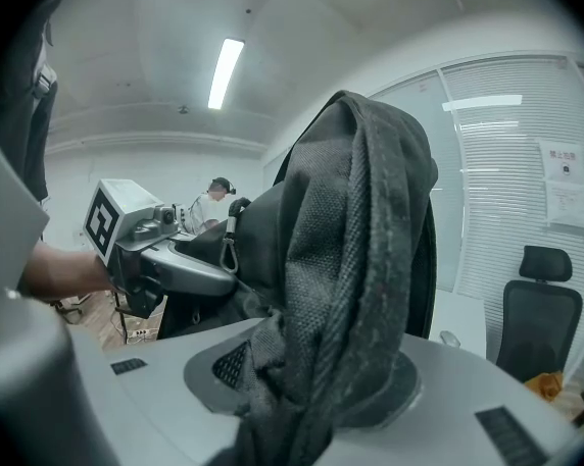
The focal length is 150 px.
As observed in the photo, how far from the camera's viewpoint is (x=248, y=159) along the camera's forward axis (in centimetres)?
327.2

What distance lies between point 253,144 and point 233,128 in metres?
0.576

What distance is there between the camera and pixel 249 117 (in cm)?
292.6

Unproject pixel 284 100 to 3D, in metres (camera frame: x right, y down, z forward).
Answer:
(-0.177, -2.556, 2.478)

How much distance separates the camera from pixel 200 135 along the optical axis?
2.408 m

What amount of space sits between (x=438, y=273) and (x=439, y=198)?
0.510 metres

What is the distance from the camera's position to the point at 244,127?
2911 millimetres

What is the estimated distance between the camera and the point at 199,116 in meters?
2.534

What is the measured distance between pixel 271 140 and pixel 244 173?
0.909 metres

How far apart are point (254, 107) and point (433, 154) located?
3.380 metres

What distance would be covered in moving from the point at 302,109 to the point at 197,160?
7.579ft

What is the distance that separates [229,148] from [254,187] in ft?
3.502

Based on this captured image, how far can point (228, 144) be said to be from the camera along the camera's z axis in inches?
108.34

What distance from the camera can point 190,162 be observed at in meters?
2.787

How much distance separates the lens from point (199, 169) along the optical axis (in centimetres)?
287.0

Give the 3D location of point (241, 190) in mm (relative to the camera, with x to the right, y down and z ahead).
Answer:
(-1085, -923, 3203)

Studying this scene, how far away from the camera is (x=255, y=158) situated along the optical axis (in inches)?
131.30

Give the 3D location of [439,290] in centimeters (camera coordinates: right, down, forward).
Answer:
(96.1, 36.4, 72.0)
